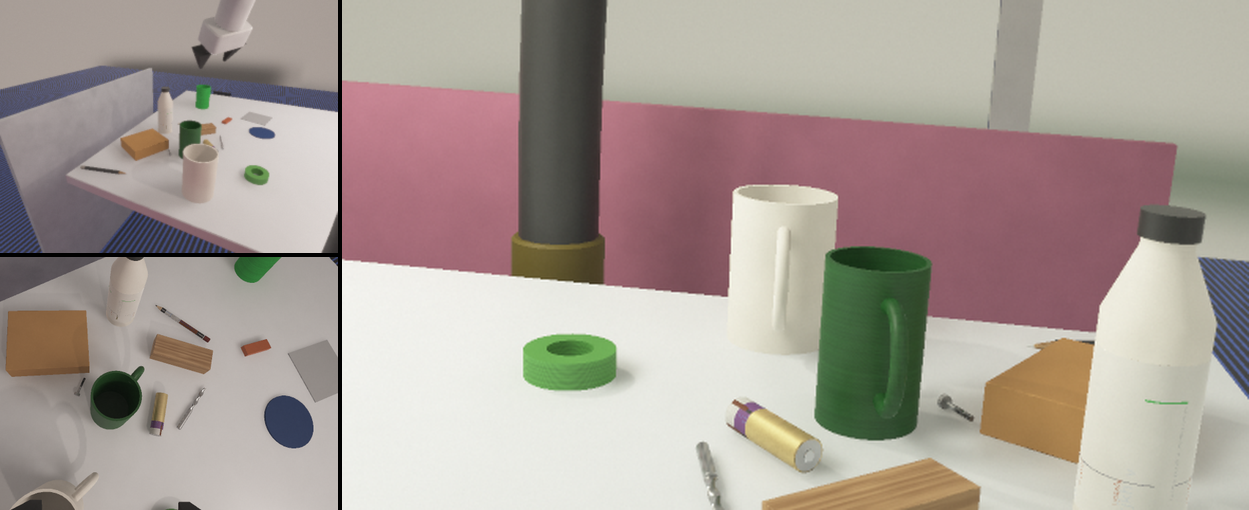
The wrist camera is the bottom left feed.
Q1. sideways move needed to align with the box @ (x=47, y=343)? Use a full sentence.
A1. With respect to the gripper tips, the lateral displacement of the box @ (x=47, y=343) is 12.8 cm to the left.

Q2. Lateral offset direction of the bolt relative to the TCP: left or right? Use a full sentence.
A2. To line up with the bolt, the gripper must shift left.

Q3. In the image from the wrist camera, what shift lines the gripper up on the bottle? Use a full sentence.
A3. The lateral and vertical move bringing the gripper in line with the bottle is 0.1 cm to the right and 13.1 cm up.

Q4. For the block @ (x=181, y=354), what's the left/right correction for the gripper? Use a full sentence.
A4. The left/right displacement of the block @ (x=181, y=354) relative to the tool tip is 9.5 cm to the right.

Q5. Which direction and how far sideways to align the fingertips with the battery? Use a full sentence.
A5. The arm's lateral step to align the jaws with the battery is 5.1 cm to the right.

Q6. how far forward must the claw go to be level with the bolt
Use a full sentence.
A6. Looking down the gripper's axis, the fingertips are behind the bolt by 30.5 cm.

